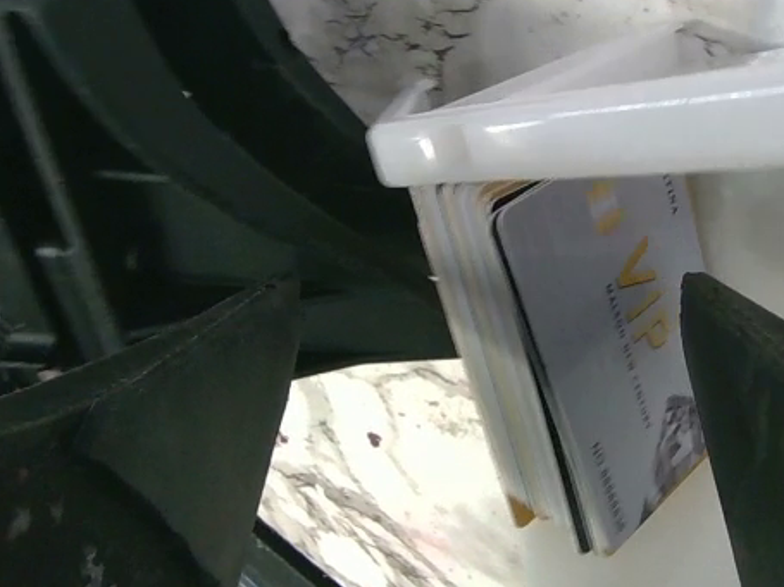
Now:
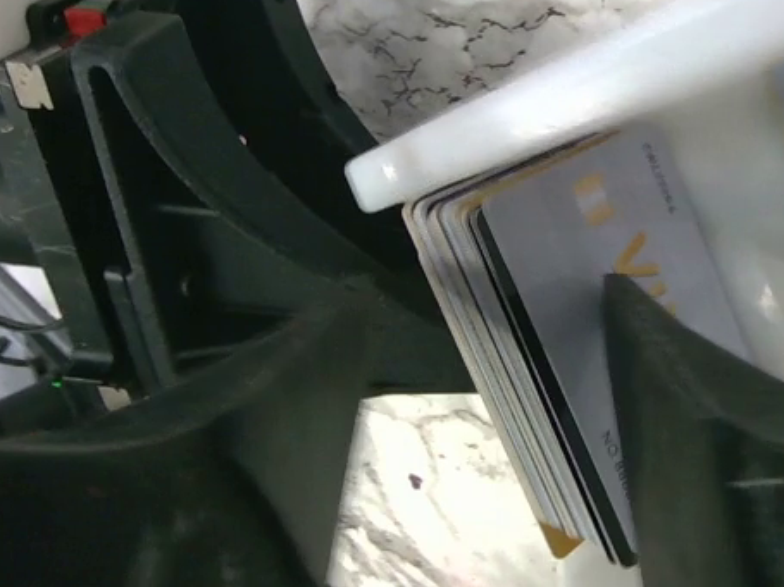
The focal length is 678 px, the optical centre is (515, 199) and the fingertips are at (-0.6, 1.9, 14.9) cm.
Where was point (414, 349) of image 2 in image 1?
[385, 316]
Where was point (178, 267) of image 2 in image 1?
[123, 239]
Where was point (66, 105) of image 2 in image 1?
out of view
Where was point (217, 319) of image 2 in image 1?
[177, 293]
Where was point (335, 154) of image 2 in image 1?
[294, 109]
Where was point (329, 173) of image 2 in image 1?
[289, 130]
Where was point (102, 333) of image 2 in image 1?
[39, 313]
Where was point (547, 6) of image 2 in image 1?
out of view
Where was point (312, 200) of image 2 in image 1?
[272, 162]
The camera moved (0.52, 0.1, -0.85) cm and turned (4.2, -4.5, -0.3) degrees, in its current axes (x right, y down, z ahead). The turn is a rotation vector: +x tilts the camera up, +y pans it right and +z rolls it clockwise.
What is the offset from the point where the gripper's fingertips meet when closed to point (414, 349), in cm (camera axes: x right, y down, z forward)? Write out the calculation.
Match in image 1: (385, 316)
Lens distortion: too large to triangulate
Depth by eye ≈ 17.2 cm
Right of the camera = (x − centre x) × depth / focal length = (414 − 515) × 17.2 / 678 = -2.6 cm
Down from the camera = (y − centre y) × depth / focal length = (349 − 199) × 17.2 / 678 = 3.8 cm
From the fingertips = (right, down, depth) − fingertips = (-2.6, 3.8, 17.2) − (-0.6, 1.9, 14.9) = (-2.0, 1.9, 2.3) cm
Between the fingers? no
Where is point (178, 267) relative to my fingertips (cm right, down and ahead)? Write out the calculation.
Match in image 1: (123, 239)
Lens distortion: too large to triangulate
Depth by eye ≈ 15.4 cm
Right of the camera = (x − centre x) × depth / focal length = (178 − 515) × 15.4 / 678 = -7.7 cm
Down from the camera = (y − centre y) × depth / focal length = (267 − 199) × 15.4 / 678 = 1.5 cm
From the fingertips = (right, down, depth) − fingertips = (-7.7, 1.5, 15.4) − (-0.6, 1.9, 14.9) = (-7.1, -0.4, 0.5) cm
Between the fingers? no
